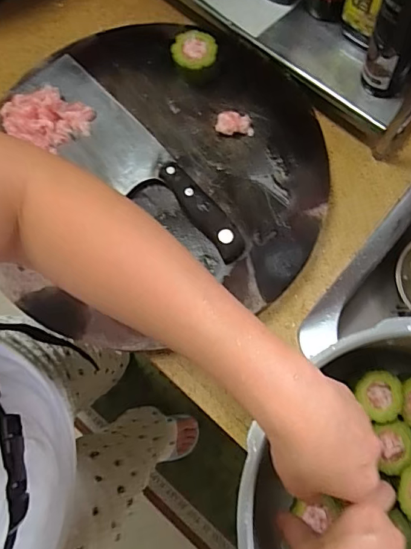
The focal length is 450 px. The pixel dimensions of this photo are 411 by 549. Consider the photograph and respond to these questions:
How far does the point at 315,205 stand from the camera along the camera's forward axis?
0.433 metres

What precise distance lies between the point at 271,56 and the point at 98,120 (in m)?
0.202

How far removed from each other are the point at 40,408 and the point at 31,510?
0.075 meters

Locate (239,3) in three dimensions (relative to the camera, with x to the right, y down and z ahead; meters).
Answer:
(0.043, -0.330, 0.516)

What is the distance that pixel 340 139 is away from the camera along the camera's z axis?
1.624ft

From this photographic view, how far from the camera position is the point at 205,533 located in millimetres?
1114

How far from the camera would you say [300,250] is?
1.397ft

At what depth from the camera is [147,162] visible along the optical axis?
456mm

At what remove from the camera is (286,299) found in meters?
0.460

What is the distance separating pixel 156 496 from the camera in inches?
45.32

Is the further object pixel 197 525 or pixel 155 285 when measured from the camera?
pixel 197 525

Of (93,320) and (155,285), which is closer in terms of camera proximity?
(155,285)

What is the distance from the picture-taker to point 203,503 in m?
1.129

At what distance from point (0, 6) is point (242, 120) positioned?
392 mm

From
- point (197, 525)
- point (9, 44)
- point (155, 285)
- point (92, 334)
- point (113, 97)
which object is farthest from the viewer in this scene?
point (197, 525)

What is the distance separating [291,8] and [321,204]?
25.7 cm

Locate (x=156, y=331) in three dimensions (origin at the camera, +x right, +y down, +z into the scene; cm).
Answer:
(-2.4, 3.0, 25.7)

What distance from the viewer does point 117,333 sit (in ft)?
1.395

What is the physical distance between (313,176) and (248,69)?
5.99 inches

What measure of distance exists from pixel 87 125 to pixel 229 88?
15.5cm

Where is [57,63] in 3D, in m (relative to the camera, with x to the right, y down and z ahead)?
(-0.159, -0.236, 0.503)

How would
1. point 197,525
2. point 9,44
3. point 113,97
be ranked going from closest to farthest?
point 113,97, point 9,44, point 197,525

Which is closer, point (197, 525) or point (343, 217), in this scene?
point (343, 217)
